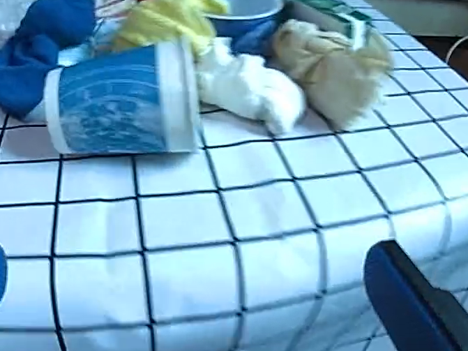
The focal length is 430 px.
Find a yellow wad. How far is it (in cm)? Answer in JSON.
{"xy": [172, 14], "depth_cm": 28.2}
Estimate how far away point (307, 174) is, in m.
0.245
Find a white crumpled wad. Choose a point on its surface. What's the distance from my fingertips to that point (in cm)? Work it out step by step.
Where the fingertips would meet: at (180, 230), depth ≈ 13.1 cm
White crumpled wad: at (255, 91), depth ≈ 27.2 cm
Forward = object depth − fingertip depth = 27.2 − 13.1 = 14.1 cm
Right of the fingertips ≈ 4.8 cm
Down from the fingertips ≈ -5.3 cm
Straight-line distance = √(forward² + right² + down²) = √(14.1² + 4.8² + (-5.3)²) = 15.8 cm
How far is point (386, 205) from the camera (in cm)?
22.1
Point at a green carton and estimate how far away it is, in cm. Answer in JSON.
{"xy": [312, 4], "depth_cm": 33.8}
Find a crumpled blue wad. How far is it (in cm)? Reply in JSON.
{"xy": [47, 42], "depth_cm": 30.7}
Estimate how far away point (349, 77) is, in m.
0.266
